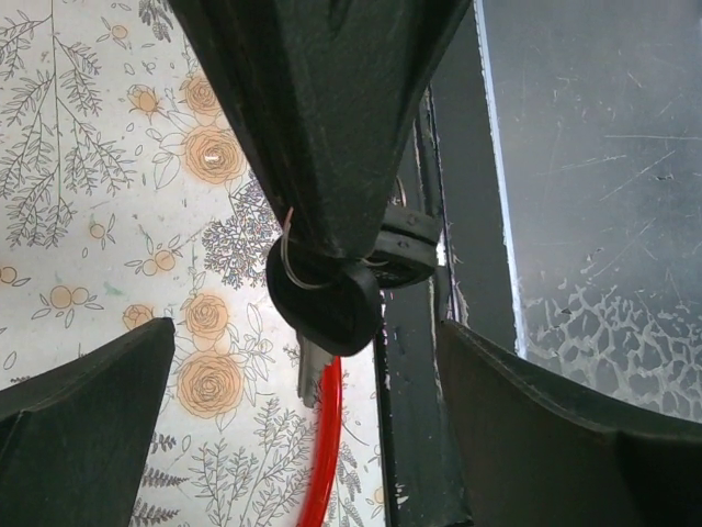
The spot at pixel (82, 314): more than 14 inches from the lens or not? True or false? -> False.
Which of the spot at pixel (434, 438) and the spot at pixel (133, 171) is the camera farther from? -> The spot at pixel (434, 438).
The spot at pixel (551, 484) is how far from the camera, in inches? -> Around 3.2 inches.
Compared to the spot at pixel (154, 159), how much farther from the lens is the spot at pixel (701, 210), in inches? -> Around 9.5 inches.
